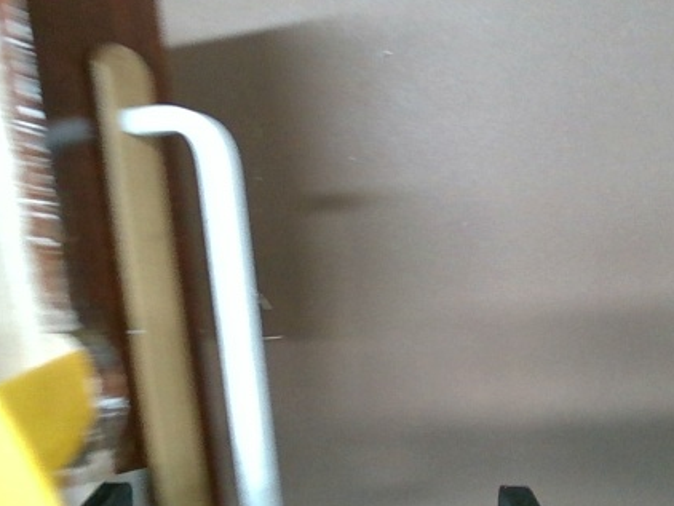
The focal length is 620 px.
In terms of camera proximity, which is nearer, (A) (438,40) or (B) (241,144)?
(A) (438,40)

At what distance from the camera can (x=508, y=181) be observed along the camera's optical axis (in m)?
0.31

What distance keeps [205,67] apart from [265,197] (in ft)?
0.26

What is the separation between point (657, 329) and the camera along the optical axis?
11.86 inches

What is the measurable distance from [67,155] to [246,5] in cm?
18.6

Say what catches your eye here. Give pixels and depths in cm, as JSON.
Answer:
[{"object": "handle", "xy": [233, 339], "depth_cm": 20.7}]

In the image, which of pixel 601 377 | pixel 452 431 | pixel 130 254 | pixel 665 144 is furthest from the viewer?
pixel 452 431

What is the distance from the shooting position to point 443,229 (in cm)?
32.2

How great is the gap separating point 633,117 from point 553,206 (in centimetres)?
5.5

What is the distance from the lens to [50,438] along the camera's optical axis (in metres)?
0.21

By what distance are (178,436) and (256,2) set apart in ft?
0.75

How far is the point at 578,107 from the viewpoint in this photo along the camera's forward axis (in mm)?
297

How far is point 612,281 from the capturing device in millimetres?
303

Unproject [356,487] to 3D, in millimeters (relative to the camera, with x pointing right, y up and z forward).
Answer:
(12, -136, 355)

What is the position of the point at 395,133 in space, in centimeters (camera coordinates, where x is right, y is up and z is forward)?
(3.0, 6.2, 32.1)

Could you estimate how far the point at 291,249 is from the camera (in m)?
0.34

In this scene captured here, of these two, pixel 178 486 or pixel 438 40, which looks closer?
pixel 178 486

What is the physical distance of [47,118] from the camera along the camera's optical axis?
0.575 feet
